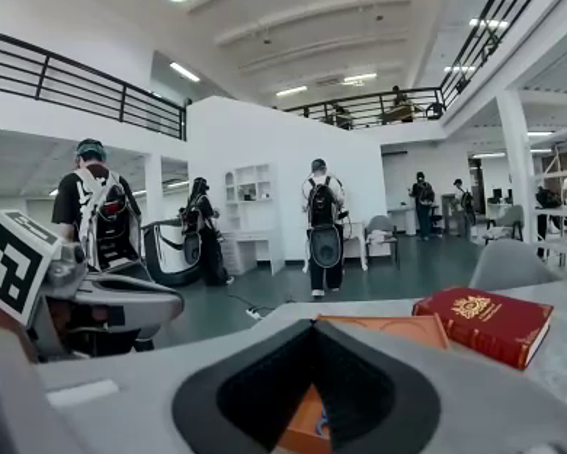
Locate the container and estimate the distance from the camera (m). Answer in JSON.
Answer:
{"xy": [387, 326], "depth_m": 0.368}

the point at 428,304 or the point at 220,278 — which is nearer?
the point at 428,304

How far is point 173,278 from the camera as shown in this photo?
3.42 meters

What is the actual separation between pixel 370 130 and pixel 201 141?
3570 mm

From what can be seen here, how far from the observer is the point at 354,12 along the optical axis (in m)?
3.59

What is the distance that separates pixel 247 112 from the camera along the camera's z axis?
3877mm

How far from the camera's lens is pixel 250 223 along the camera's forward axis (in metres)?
3.97

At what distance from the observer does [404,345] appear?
0.241 feet

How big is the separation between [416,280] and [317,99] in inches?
208.82

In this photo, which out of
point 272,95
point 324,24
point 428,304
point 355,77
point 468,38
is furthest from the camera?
point 272,95

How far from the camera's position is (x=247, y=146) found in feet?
12.83

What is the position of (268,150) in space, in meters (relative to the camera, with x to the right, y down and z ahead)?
(-0.291, -1.352, 3.793)

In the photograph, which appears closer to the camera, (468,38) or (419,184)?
(468,38)

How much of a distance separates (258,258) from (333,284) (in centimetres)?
188.2

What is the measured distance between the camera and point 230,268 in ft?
12.72

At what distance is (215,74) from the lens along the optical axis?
510.9 centimetres

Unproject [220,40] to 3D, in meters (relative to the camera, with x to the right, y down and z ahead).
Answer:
(-1.838, -4.861, 4.678)

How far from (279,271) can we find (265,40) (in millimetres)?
5680
